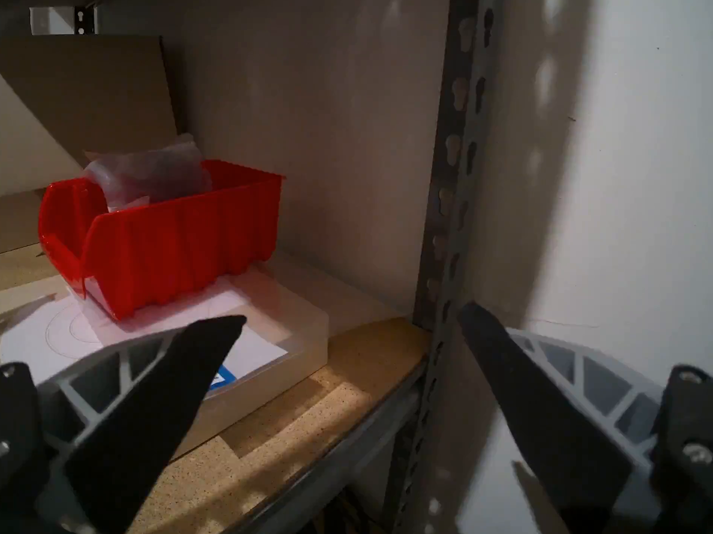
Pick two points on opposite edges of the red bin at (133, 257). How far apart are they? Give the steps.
Actual span ≈ 16.2 cm
Edges: (47, 256), (277, 224)
Apparent span = sqrt((277 - 47)^2 + (256 - 224)^2) = 232 px
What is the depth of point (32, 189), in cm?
35.1
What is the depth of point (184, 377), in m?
0.08
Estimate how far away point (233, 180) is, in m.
0.30
